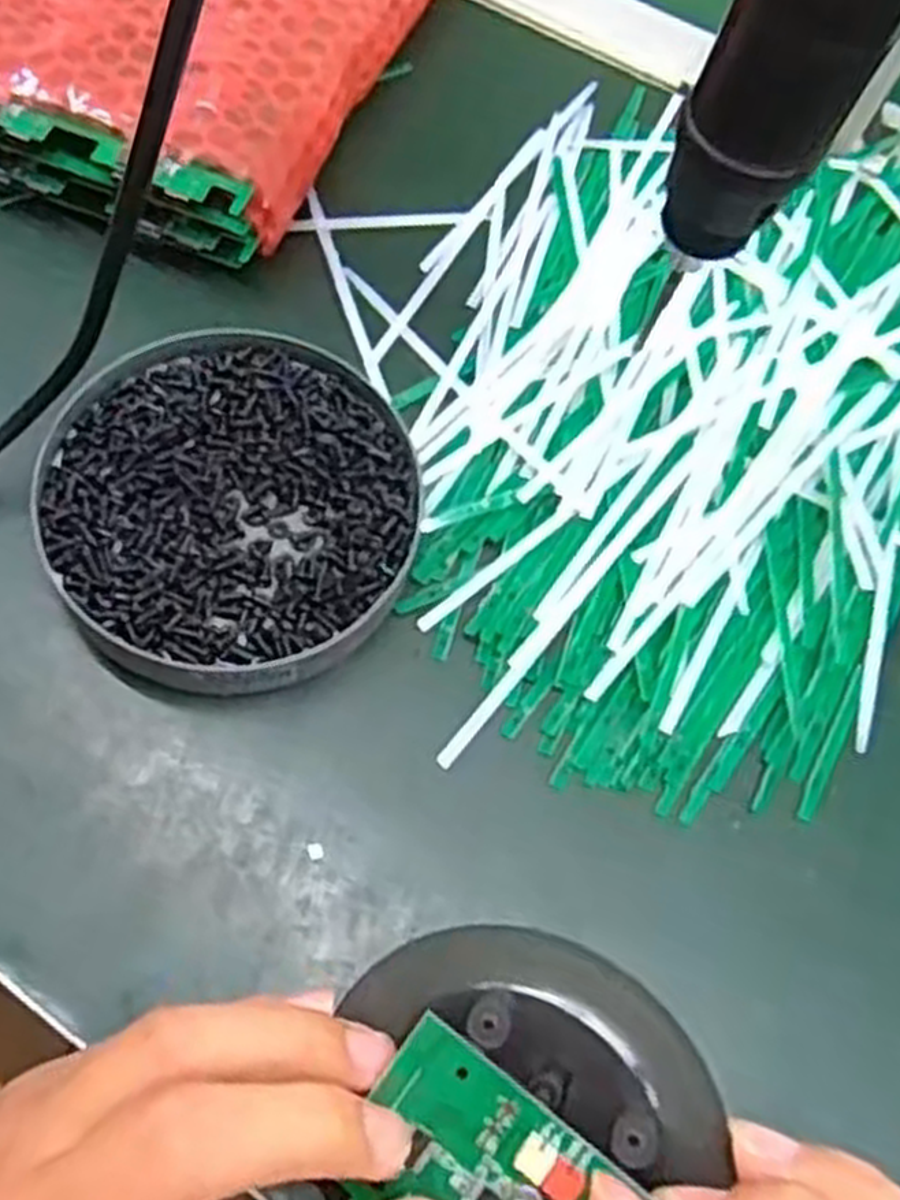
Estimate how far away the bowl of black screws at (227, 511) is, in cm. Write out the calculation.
Edges: (30, 511), (421, 511)
True size ≈ 11.8 cm
Size in pixels = 421 − 30 = 391 px
Focal length ≈ 1090 px
Depth = focal length × true size ÷ size in pixels = 1090 × 11.8 ÷ 391 = 32.9 cm
